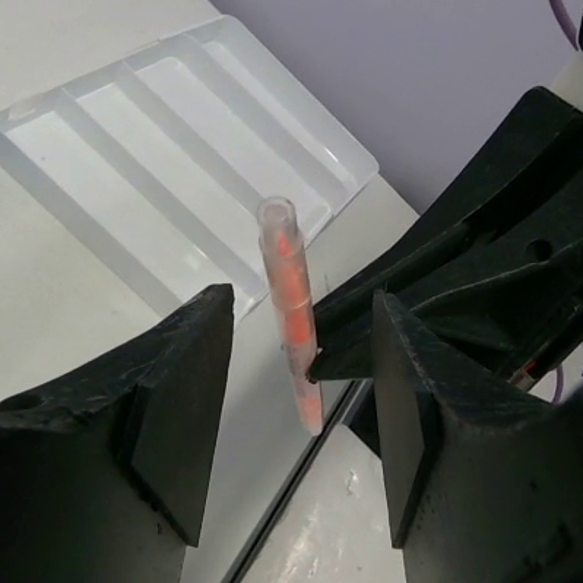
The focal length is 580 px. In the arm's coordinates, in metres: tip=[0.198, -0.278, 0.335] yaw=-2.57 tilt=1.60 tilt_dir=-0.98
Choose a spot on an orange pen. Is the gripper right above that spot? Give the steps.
Orange pen: pixel (281, 238)
Where the gripper would land: (294, 305)
Gap right in the image ≈ -0.016 m
Gap up in the image ≈ 0.001 m
Image right, in the arm's axes = (cos(yaw), sin(yaw)) = (cos(-2.57), sin(-2.57)) = (-0.841, -0.541)
Image up, in the arm's axes = (-sin(yaw), cos(yaw)) = (0.541, -0.841)
Move = gap right × image right + gap up × image up = -0.016 × (-0.841, -0.541) + 0.001 × (0.541, -0.841) = (0.014, 0.008) m
Goal = tip + move = (0.198, -0.278) + (0.014, 0.008) = (0.212, -0.270) m
Length of the move = √(0.014² + 0.008²) = 0.016 m
Lined up (within 0.02 m)? 0.016 < 0.02, so yes
